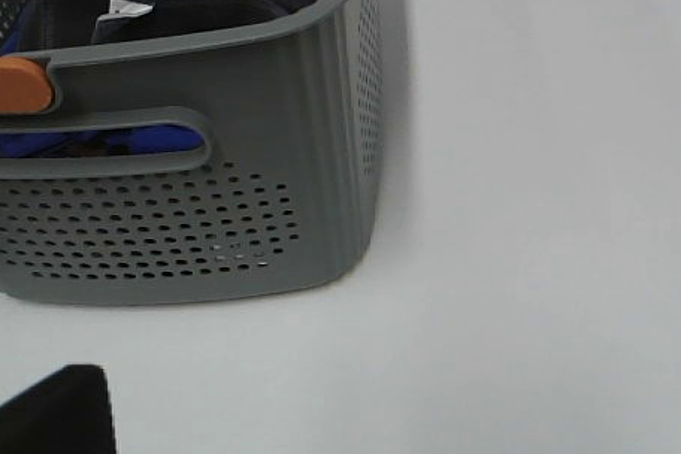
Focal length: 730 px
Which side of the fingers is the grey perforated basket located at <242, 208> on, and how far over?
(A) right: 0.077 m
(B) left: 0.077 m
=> B
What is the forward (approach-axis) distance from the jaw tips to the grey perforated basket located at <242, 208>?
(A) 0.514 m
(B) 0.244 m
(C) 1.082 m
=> B
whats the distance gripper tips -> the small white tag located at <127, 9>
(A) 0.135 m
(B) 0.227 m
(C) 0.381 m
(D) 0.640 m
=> C
